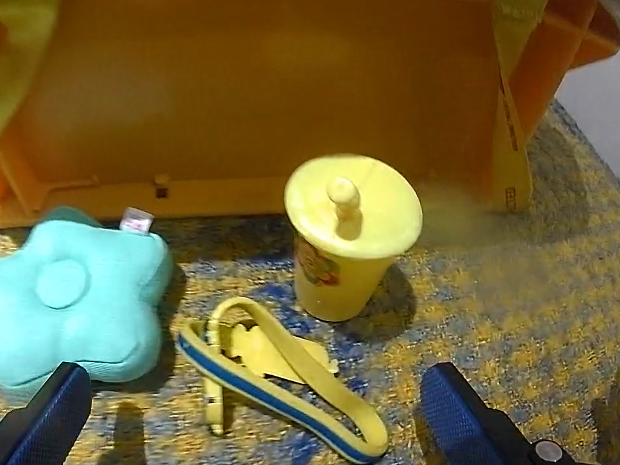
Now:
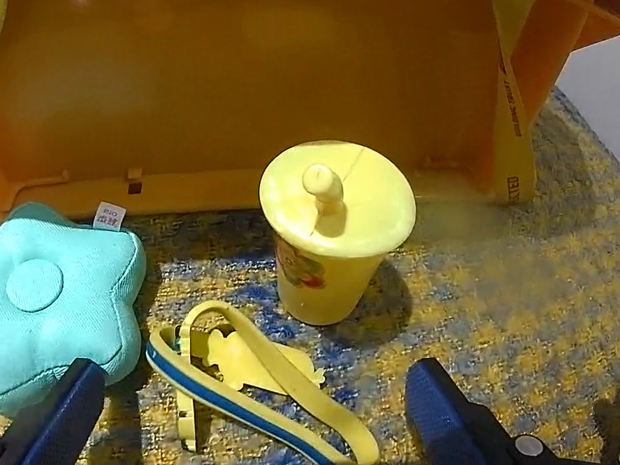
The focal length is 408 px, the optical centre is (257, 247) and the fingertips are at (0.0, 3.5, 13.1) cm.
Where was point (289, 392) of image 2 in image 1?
[307, 381]
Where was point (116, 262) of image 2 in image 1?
[141, 264]
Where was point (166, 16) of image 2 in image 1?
[200, 36]
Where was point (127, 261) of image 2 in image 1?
[151, 262]
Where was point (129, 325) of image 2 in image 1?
[150, 324]
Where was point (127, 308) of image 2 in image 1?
[150, 308]
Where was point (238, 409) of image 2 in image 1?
[263, 394]
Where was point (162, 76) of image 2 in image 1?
[192, 90]
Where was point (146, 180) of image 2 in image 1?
[172, 186]
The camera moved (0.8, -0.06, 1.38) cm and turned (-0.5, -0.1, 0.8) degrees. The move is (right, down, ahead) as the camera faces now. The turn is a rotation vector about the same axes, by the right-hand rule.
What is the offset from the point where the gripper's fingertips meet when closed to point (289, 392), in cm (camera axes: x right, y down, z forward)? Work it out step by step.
Match in image 1: (307, 381)
Lens distortion: small
With the camera's turn undone = (307, 381) rotated by (0.5, 0.1, -0.8) degrees = (309, 376)
Shift in x = 309 - 289 = 20 px
Pixels from centre = 309 - 257 = 52 px
Depth = (focal length * move right - pixels from centre * move ahead) / shift = (408 * 0.8 - 52 * 1.38) / 20 = (326.4 - 71.76) / 20 = 254.64 / 20 = 12.7 cm
Right of the camera: about 1.0 cm
Down from the camera: about 4.7 cm
Offset = (right, down, depth) - fingertips = (1.0, 4.7, 12.7) - (0.0, 3.5, 13.1) = (1.0, 1.2, -0.4) cm
Between the fingers? maybe
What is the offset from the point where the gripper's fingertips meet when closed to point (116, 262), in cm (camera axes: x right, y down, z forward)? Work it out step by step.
Match in image 1: (141, 264)
Lens distortion: too large to triangulate
Estimated depth: about 13.6 cm
Right of the camera: about -4.9 cm
Down from the camera: about 0.5 cm
Offset = (right, down, depth) - fingertips = (-4.9, 0.5, 13.6) - (0.0, 3.5, 13.1) = (-4.9, -3.0, 0.5) cm
Between the fingers? no
